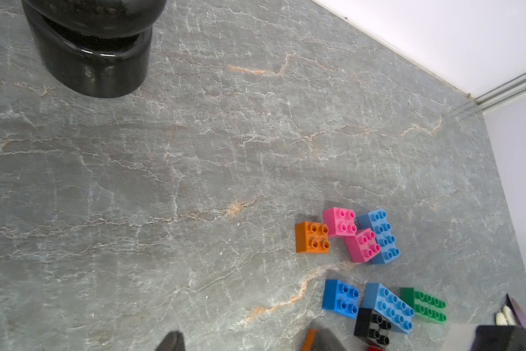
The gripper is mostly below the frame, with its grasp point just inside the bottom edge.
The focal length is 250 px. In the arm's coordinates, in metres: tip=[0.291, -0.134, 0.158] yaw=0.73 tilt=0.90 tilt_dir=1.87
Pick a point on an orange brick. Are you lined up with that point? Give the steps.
Orange brick: at (313, 239)
Going straight down, the gripper lands at: (167, 315)
Gap right in the picture: about 0.147 m
Gap up in the picture: about 0.068 m
Picture right, in the arm's axes = (cos(yaw), sin(yaw)) = (cos(0.73), sin(0.73)) = (0.745, 0.667)
Picture up, in the arm's axes = (-sin(yaw), cos(yaw)) = (-0.667, 0.745)
Move = gap right * picture right + gap up * picture up = 0.147 * (0.745, 0.667) + 0.068 * (-0.667, 0.745) = (0.064, 0.149) m
Goal = tip + move = (0.291, -0.134) + (0.064, 0.149) = (0.355, 0.015) m
Length of the move = sqrt(0.064^2 + 0.149^2) = 0.162 m
Lined up (within 0.02 m)? 0.162 >= 0.02, so no
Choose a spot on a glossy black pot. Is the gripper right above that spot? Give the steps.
Glossy black pot: at (90, 18)
Going straight down, the gripper lands at: (167, 315)
Gap right in the picture: about -0.081 m
Gap up in the picture: about 0.173 m
Picture right, in the arm's axes = (cos(yaw), sin(yaw)) = (cos(0.73), sin(0.73)) = (0.745, 0.667)
Picture up, in the arm's axes = (-sin(yaw), cos(yaw)) = (-0.667, 0.745)
Move = gap right * picture right + gap up * picture up = -0.081 * (0.745, 0.667) + 0.173 * (-0.667, 0.745) = (-0.176, 0.075) m
Goal = tip + move = (0.291, -0.134) + (-0.176, 0.075) = (0.115, -0.059) m
Length of the move = sqrt((-0.176)^2 + 0.075^2) = 0.191 m
Lined up (within 0.02 m)? 0.191 >= 0.02, so no
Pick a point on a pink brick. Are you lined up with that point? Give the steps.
Pink brick: at (337, 217)
Going straight down, the gripper lands at: (167, 315)
Gap right in the picture: about 0.189 m
Gap up in the picture: about 0.096 m
Picture right, in the arm's axes = (cos(yaw), sin(yaw)) = (cos(0.73), sin(0.73)) = (0.745, 0.667)
Picture up, in the arm's axes = (-sin(yaw), cos(yaw)) = (-0.667, 0.745)
Move = gap right * picture right + gap up * picture up = 0.189 * (0.745, 0.667) + 0.096 * (-0.667, 0.745) = (0.077, 0.198) m
Goal = tip + move = (0.291, -0.134) + (0.077, 0.198) = (0.368, 0.064) m
Length of the move = sqrt(0.077^2 + 0.198^2) = 0.212 m
Lined up (within 0.02 m)? 0.212 >= 0.02, so no
